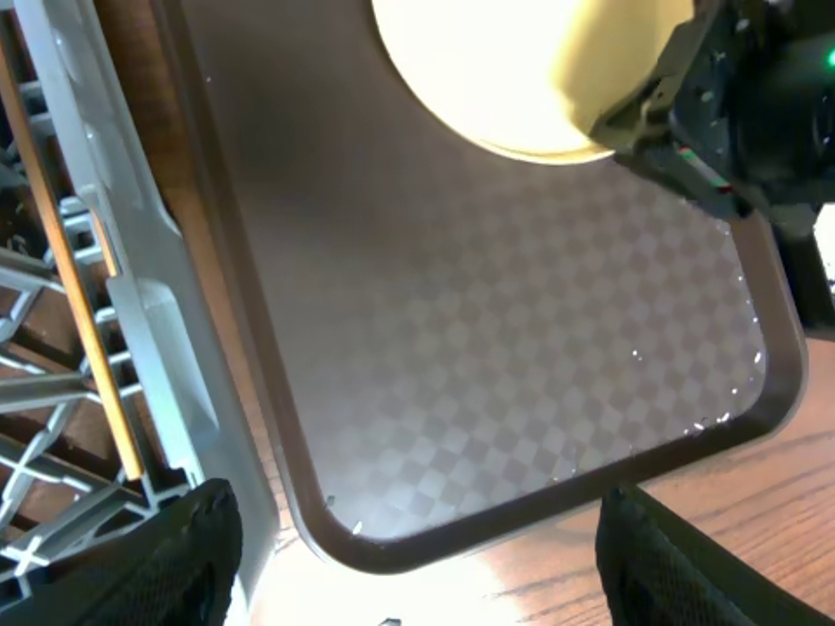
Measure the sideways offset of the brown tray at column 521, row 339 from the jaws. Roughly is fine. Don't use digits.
Right six centimetres
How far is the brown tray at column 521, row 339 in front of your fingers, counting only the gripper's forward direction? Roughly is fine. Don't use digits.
Twenty centimetres
